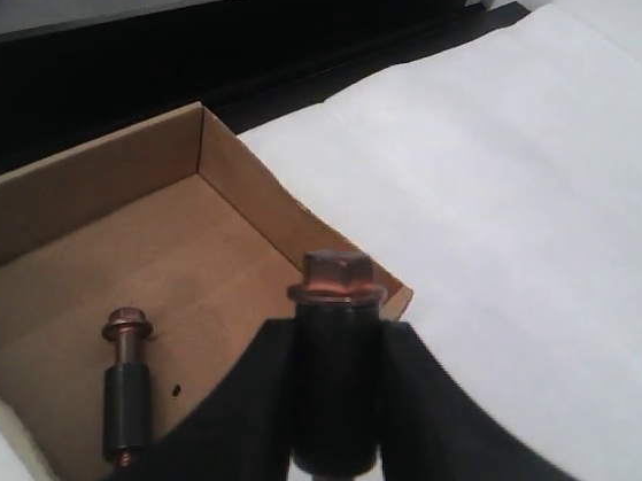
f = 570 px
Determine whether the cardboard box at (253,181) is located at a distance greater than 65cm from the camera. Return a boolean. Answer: false
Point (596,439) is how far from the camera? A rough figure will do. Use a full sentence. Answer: Along the camera's viewing axis, point (596,439) is 30cm out.
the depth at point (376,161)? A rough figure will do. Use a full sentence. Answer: From the look of it, point (376,161) is 38cm from the camera.
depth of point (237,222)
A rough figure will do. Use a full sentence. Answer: The distance from the camera to point (237,222) comes out to 32cm.
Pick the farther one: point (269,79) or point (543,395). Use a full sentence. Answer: Between point (269,79) and point (543,395), the object deeper in the scene is point (269,79).
